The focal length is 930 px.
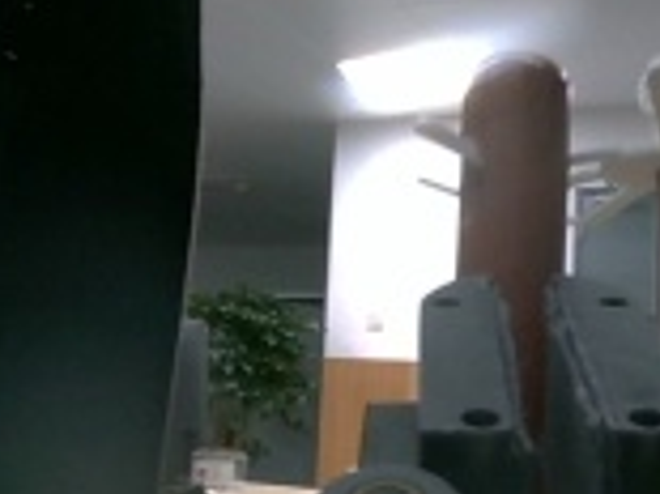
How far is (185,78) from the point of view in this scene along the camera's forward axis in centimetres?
143.2

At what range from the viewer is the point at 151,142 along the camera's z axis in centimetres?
143.6

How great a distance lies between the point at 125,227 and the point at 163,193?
0.258 ft

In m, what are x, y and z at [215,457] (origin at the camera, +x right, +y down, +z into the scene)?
(-0.244, 0.458, 2.022)

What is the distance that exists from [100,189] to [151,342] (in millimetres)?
253

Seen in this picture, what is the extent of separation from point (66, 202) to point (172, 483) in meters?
0.74

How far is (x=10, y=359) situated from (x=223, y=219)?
371.8 cm

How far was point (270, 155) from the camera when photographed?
16.791ft

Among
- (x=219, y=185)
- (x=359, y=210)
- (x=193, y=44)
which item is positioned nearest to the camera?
(x=193, y=44)

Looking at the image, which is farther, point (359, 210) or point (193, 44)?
point (359, 210)

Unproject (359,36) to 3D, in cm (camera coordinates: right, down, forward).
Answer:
(13.7, -88.5, 396.2)

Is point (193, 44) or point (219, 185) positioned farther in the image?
point (219, 185)

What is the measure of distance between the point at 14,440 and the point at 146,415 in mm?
224

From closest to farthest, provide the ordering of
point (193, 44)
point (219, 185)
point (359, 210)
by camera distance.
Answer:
point (193, 44) < point (359, 210) < point (219, 185)

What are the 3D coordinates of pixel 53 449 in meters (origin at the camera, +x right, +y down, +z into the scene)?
(-0.403, 0.300, 1.403)

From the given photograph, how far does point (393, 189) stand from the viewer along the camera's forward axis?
4.71 m

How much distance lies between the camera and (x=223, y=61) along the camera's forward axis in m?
4.29

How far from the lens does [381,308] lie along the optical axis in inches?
181.49

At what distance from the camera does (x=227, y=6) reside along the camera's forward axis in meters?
3.82

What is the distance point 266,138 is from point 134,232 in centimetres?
367.4

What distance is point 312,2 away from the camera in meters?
3.75

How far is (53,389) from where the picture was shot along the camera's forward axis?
142.2 cm
